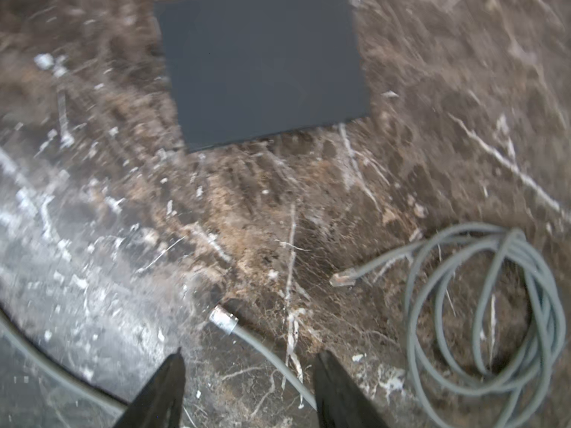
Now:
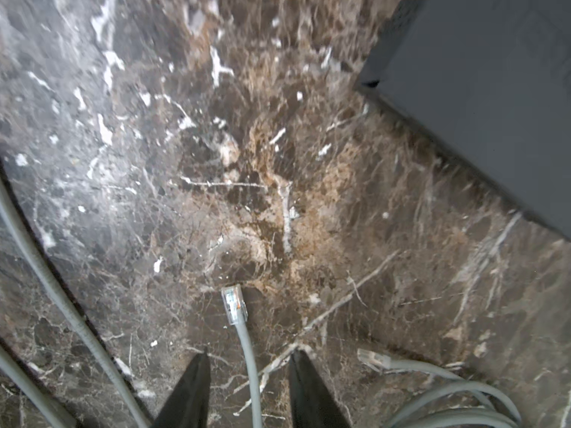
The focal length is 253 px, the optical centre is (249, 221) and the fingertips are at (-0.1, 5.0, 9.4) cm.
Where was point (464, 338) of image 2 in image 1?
[399, 213]
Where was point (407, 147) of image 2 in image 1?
[242, 151]
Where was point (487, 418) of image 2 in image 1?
[473, 247]
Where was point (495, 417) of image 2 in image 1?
[480, 242]
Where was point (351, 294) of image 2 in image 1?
[293, 251]
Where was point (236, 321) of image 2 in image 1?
[234, 330]
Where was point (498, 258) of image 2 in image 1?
[358, 153]
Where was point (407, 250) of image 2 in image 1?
[299, 197]
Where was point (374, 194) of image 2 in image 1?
[247, 187]
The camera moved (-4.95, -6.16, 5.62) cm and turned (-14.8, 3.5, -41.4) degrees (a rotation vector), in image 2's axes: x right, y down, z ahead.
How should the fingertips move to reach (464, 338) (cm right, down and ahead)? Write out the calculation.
Same point in image 1: (399, 213)
Lens distortion: small
Corrected for the turn = (399, 213) rotated by (14.8, -3.5, 41.4) degrees = (370, 247)
Shift in x = 370 - 464 = -94 px
Pixels from centre = 370 - 249 = 121 px
Depth = (focal length * move right - pixels from centre * move ahead) / shift = (253 * (-4.95) - 121 * 5.62) / (-94) = (-1252.35 - 680.02) / (-94) = -1932.37 / (-94) = 20.6 cm
Right of the camera ≈ 17.6 cm
Down from the camera ≈ 8.9 cm
From the fingertips = (right, down, depth) - fingertips = (17.6, 8.9, 20.6) - (-0.1, 5.0, 9.4) = (17.7, 3.9, 11.2) cm
Between the fingers? no
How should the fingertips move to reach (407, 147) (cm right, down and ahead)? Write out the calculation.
Same point in image 1: (242, 151)
Lens distortion: small
Corrected for the turn = (242, 151) rotated by (14.8, -3.5, 41.4) degrees = (304, 89)
Shift in x = 304 - 407 = -103 px
Pixels from centre = 304 - 249 = 55 px
Depth = (focal length * move right - pixels from centre * move ahead) / shift = (253 * (-4.95) - 55 * 5.62) / (-103) = (-1252.35 - 309.1) / (-103) = -1561.45 / (-103) = 15.2 cm
Right of the camera ≈ 9.6 cm
Down from the camera ≈ -4.2 cm
From the fingertips = (right, down, depth) - fingertips = (9.6, -4.2, 15.2) - (-0.1, 5.0, 9.4) = (9.7, -9.2, 5.8) cm
Between the fingers? no
